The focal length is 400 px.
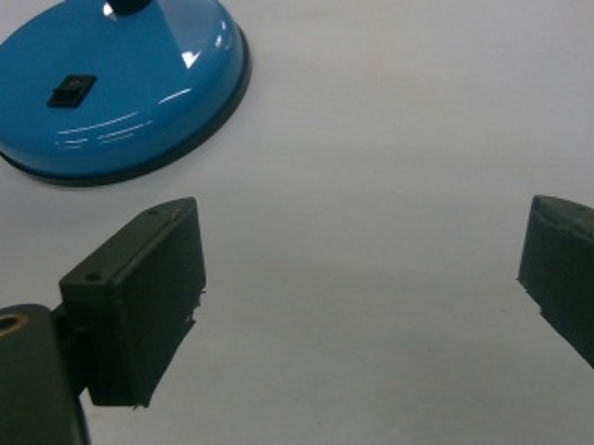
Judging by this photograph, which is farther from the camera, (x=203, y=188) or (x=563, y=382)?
(x=203, y=188)

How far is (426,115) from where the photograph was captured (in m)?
0.192

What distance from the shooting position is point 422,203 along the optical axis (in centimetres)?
16.6

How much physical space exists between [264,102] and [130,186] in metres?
0.078

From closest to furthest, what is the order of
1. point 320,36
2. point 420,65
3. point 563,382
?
point 563,382, point 420,65, point 320,36

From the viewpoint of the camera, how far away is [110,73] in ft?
0.678

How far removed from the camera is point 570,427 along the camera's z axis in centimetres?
11.5

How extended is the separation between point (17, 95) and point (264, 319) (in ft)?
0.552

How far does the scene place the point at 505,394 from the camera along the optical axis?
123 mm

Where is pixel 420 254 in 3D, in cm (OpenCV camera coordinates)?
(4.8, 1.3, 15.4)

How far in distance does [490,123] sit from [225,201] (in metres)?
0.129

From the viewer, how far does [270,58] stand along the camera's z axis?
0.767ft

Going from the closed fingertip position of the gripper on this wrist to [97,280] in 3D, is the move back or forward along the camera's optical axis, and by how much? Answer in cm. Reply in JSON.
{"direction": "back", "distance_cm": 4.4}

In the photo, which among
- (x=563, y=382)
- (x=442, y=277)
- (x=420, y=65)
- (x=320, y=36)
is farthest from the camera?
(x=320, y=36)

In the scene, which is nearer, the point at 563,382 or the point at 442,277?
the point at 563,382

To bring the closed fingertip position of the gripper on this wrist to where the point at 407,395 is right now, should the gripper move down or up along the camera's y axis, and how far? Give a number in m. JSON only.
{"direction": "down", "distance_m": 0.050}

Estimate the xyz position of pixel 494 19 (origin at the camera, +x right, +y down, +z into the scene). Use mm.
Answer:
(115, -118, 224)

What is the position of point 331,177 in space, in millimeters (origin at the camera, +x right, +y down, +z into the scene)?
(16, -20, 181)

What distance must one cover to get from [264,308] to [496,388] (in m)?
0.084

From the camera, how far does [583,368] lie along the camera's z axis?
4.83 inches

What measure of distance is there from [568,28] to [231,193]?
0.206 meters

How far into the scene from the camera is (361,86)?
0.210 metres

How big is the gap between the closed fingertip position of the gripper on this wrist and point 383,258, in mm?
48

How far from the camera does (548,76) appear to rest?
193 millimetres

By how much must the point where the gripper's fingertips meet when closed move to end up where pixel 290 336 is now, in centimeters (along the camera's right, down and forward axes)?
(-2.1, 3.5, 3.5)

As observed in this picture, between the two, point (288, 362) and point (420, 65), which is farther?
point (420, 65)

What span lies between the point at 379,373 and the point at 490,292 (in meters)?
0.050
